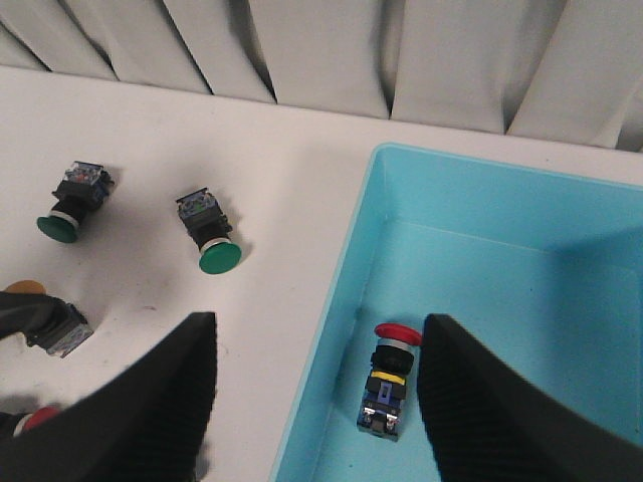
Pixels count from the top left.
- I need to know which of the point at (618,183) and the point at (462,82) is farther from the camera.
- The point at (462,82)
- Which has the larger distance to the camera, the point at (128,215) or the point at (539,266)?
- The point at (128,215)
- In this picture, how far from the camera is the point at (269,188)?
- 0.497 m
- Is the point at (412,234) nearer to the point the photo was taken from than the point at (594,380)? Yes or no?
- No
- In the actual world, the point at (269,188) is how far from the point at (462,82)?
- 0.205 m
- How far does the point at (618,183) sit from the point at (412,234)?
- 0.166 m
